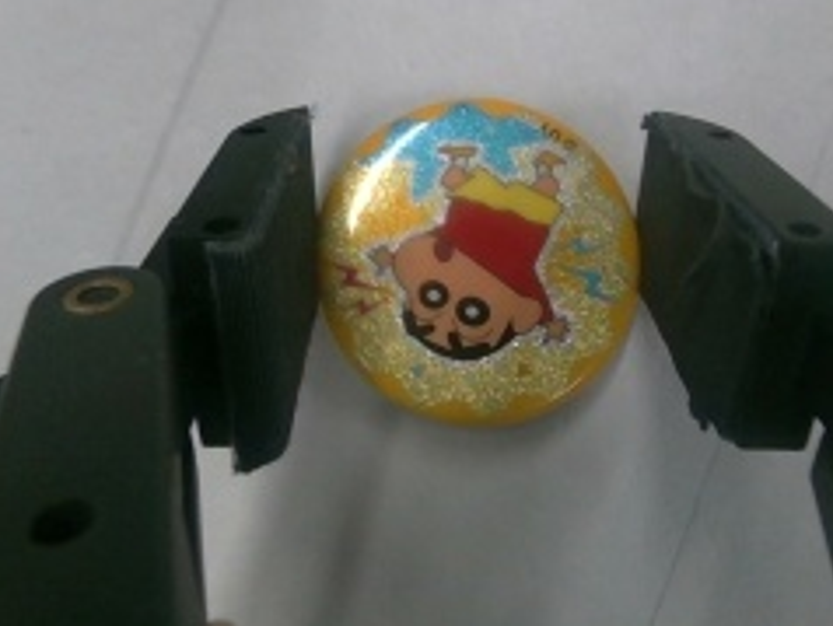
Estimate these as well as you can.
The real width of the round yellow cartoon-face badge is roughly 40 millimetres.
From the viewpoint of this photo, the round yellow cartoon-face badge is 95 millimetres away.
